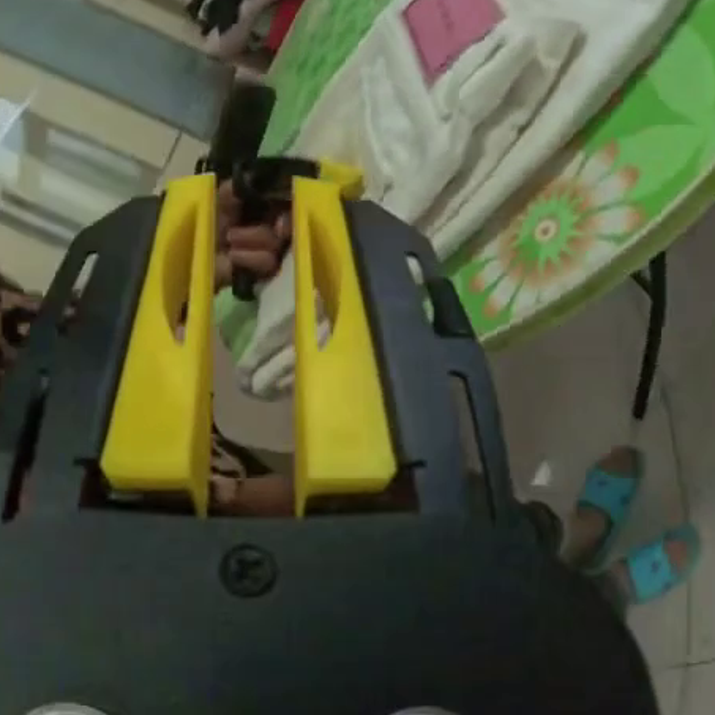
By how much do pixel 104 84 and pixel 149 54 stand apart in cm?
26.4

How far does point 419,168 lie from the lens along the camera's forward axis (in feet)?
0.89

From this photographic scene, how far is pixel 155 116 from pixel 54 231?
512 mm

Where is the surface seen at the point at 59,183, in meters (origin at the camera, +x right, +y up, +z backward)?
(-0.738, 0.407, -0.864)

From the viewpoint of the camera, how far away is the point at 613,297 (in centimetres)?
110.5

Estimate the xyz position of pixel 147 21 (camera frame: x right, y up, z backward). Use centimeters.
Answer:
(-73.1, 120.8, -115.5)

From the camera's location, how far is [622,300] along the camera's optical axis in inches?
42.57

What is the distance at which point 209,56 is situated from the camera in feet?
4.28

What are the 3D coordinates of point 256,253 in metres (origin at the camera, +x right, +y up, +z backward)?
(-0.092, 0.095, -0.391)

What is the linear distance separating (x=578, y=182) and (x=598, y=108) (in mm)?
44

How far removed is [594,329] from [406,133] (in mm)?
1031

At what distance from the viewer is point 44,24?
87.2 cm

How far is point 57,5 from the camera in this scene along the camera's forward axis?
3.010 feet

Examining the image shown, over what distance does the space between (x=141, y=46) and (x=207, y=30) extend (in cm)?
31.9

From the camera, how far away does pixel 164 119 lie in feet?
3.61

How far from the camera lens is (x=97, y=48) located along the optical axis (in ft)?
3.23

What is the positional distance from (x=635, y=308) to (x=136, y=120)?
4.854 feet

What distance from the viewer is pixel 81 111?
36.34 inches
